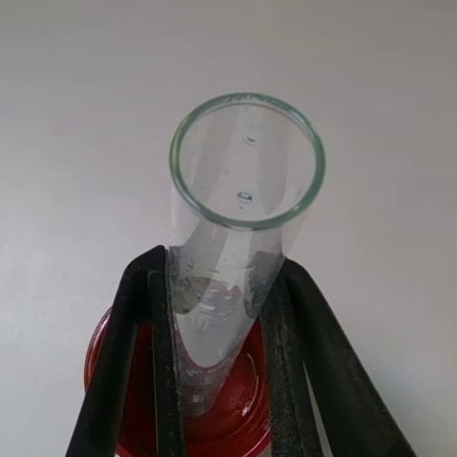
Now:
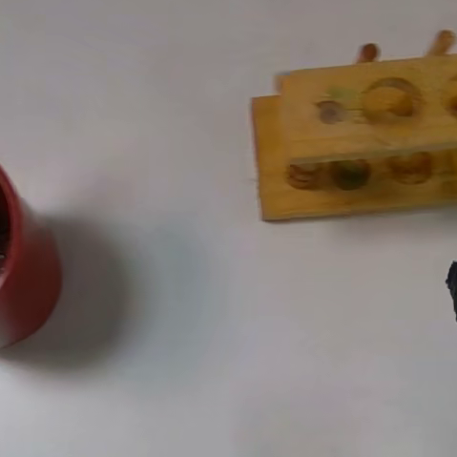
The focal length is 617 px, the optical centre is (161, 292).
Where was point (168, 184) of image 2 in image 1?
[383, 321]
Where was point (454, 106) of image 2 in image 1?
out of view
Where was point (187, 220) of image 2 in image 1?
[394, 363]
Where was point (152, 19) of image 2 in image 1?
[402, 144]
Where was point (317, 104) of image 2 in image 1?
out of view
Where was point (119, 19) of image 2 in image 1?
[369, 136]
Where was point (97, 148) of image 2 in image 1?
[320, 265]
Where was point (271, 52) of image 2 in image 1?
out of view
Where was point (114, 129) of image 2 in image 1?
[341, 250]
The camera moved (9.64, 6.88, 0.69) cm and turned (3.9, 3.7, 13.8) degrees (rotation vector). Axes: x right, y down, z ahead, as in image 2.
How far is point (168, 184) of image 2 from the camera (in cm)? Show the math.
In image 1: (383, 321)
Lens distortion: small
Without the rotation = (383, 321) rotated by (-3.9, -3.7, -13.8) degrees = (345, 314)
Parallax in x = 345 − 168 = 177 px
Pixels from centre = 345 − 161 = 184 px
Depth = (focal length × move right − pixels from centre × move ahead) ÷ parallax = (617 × 9.64 − 184 × 0.69) ÷ 177 = (5947.88 − 126.96) ÷ 177 = 5820.92 ÷ 177 = 32.9 cm
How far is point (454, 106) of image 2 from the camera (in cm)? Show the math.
In image 1: out of view, so can't triangulate
Estimated depth ≈ 23.4 cm
